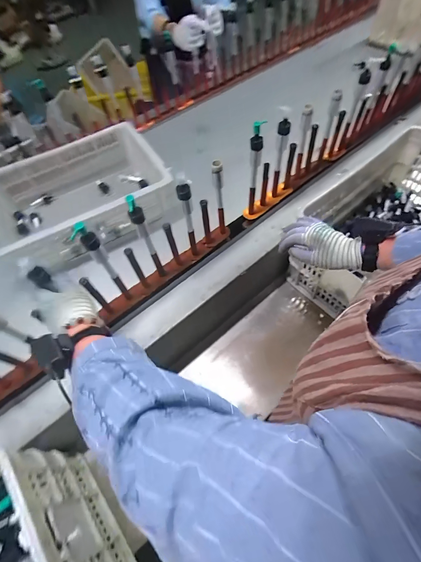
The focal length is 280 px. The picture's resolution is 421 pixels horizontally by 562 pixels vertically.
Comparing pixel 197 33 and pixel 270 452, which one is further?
pixel 197 33

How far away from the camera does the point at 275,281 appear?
0.887 metres

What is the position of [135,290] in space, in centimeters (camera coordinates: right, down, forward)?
(-18.5, 2.3, 68.6)

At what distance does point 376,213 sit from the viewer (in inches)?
36.03

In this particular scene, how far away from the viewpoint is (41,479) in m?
0.506

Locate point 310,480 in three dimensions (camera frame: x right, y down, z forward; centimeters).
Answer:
(4.8, 9.6, 13.4)

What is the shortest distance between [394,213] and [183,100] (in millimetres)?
911

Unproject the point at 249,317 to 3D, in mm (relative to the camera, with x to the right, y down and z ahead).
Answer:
(121, 112, 854)

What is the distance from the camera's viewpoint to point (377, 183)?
91.1 cm

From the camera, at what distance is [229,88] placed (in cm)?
117.6

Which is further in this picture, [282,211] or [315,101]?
[315,101]

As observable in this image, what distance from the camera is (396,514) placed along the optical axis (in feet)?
0.346

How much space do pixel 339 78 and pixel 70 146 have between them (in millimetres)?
1258

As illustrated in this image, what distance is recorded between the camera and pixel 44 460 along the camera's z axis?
54.7 centimetres

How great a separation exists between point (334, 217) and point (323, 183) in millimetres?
119

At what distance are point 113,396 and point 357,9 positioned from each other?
6.088 ft

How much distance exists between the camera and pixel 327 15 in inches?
48.82

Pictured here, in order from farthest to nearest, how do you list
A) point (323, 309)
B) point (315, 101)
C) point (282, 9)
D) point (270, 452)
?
point (315, 101)
point (282, 9)
point (323, 309)
point (270, 452)

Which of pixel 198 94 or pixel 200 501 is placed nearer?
pixel 200 501

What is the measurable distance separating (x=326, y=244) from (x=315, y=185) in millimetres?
392

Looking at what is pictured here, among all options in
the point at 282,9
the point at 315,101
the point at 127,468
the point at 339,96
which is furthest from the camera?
the point at 315,101

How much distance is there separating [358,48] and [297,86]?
33.0 centimetres

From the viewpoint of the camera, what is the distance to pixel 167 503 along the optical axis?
190 millimetres
